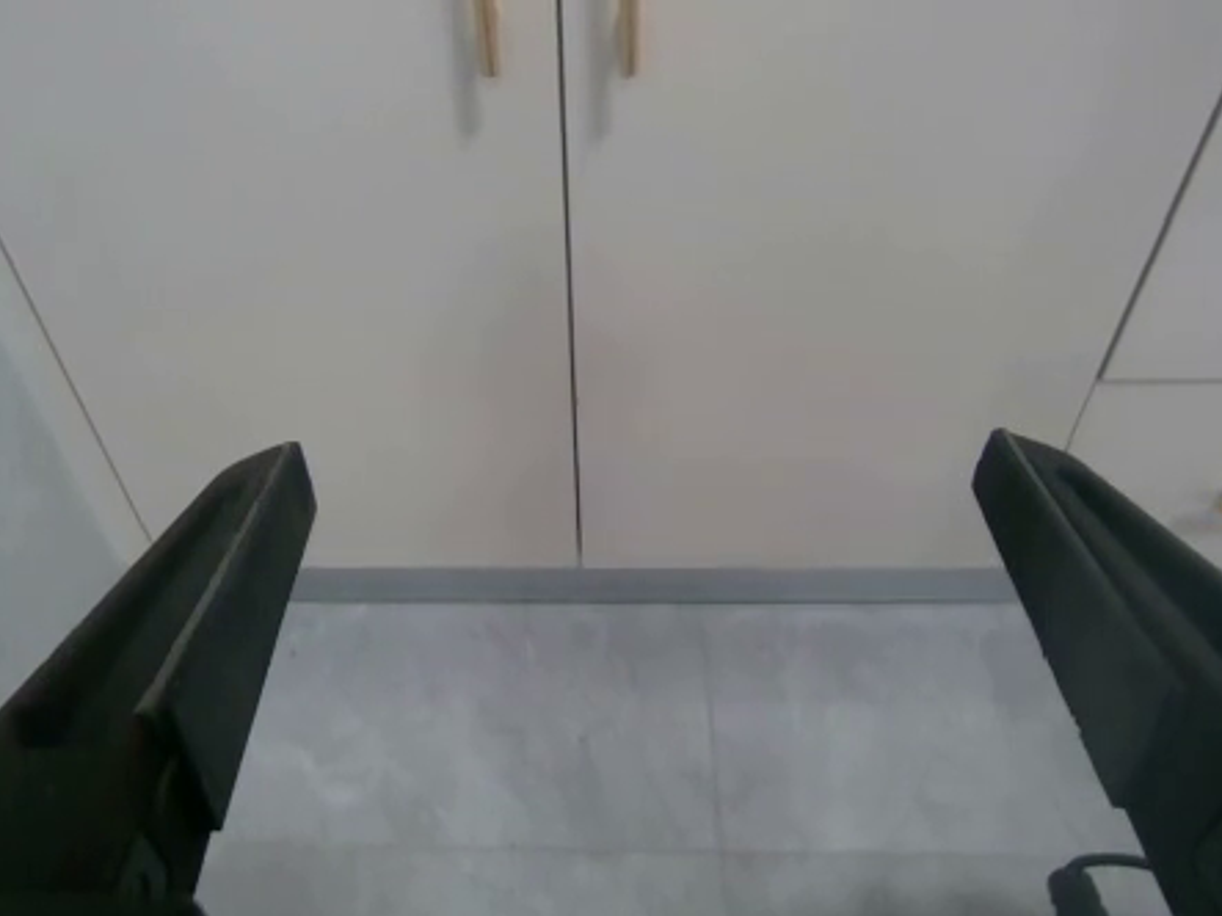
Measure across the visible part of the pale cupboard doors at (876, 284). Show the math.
True span ≈ 40.8 cm
Edge pixels: (577, 284), (1135, 284)
Span in pixels = 1135 − 577 = 558 px
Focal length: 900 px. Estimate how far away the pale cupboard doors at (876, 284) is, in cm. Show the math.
Depth = focal length × true span / span in pixels = 900 × 40.8 / 558 = 65.8 cm
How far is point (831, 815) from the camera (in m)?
0.810
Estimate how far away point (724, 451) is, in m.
0.771
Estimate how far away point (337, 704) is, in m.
0.914
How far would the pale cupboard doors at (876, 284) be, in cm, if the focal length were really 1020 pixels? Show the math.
Depth = focal length × true span / span in pixels = 1020 × 40.8 / 558 = 74.6 cm
